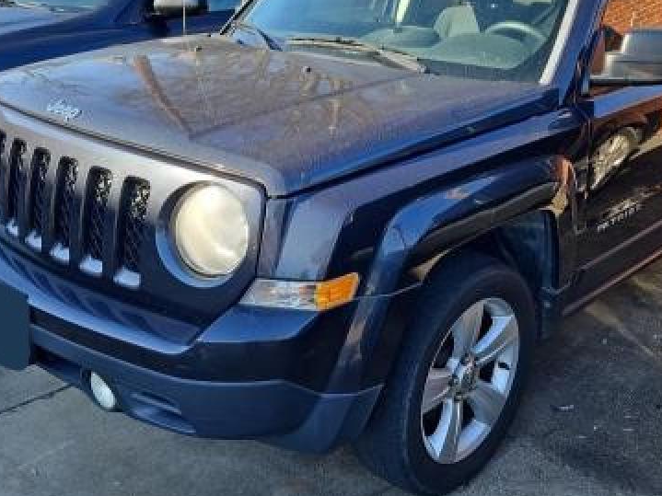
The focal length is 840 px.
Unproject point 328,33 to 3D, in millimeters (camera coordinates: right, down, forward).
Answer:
(-10, -847, 3296)

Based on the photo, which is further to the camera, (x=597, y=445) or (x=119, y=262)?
(x=597, y=445)

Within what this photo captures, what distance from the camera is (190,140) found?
226cm

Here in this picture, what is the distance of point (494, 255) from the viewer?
111 inches

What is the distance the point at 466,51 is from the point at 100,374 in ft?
5.43

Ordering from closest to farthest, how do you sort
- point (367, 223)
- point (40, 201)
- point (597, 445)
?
point (367, 223), point (40, 201), point (597, 445)

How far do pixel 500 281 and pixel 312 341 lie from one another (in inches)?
30.4

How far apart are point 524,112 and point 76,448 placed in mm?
1912

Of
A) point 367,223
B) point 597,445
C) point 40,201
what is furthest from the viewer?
point 597,445

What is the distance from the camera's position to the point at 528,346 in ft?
9.63

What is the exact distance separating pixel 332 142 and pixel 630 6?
62.4 inches

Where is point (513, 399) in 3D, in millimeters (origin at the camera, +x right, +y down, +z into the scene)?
(640, 531, 2959)

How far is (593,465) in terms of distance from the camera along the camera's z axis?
2966 millimetres

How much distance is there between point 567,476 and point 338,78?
1.57m

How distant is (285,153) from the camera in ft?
7.14

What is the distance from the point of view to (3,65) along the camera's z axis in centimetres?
435

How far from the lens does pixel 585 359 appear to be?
369 centimetres

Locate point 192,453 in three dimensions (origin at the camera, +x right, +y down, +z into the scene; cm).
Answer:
(-48, 71, 302)

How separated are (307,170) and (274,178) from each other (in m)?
0.09

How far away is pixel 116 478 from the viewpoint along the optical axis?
289 centimetres

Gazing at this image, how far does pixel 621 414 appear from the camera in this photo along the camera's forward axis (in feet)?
10.7

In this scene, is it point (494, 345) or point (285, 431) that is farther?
point (494, 345)
